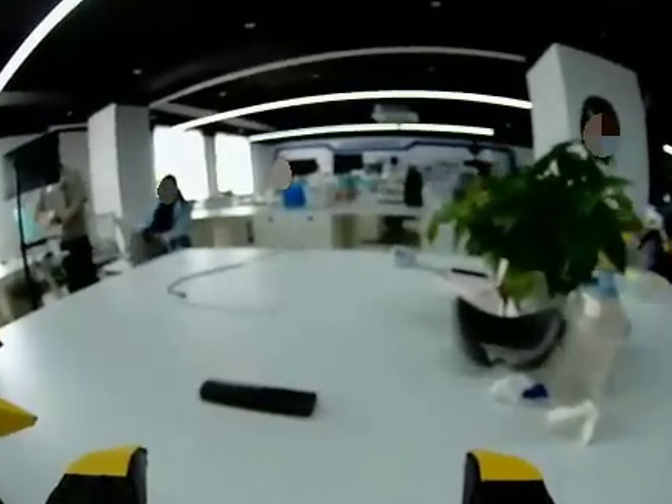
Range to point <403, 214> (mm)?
approximately 2914 millimetres
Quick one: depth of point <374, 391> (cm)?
approximately 37.1 centimetres
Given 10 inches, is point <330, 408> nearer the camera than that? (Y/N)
N
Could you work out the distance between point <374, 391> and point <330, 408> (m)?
approximately 0.062 metres
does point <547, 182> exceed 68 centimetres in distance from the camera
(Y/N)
N
